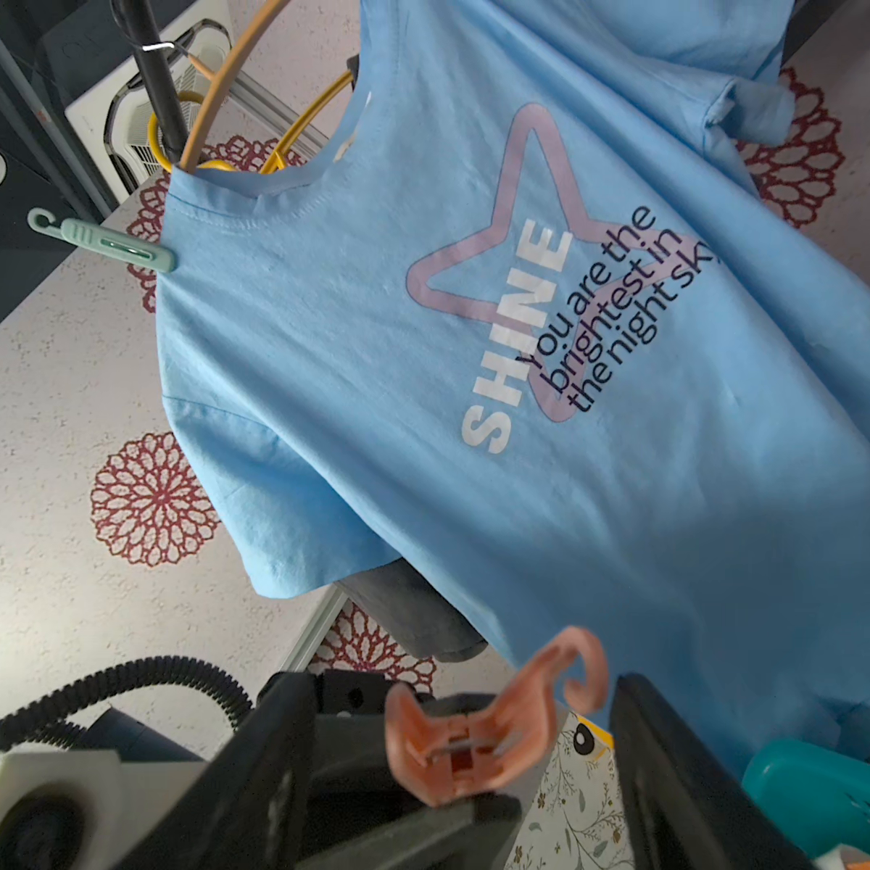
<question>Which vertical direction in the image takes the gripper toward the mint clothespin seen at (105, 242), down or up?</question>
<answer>up</answer>
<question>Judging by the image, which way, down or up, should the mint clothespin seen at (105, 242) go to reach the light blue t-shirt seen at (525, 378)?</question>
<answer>down</answer>
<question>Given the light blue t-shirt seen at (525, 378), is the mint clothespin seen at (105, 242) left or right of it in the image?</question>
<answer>left</answer>
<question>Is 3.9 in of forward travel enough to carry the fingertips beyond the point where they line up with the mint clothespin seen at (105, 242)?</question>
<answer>no</answer>
